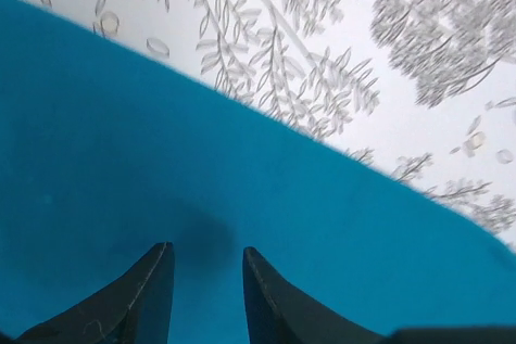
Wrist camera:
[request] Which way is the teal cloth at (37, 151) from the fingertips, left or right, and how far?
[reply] left 56 mm
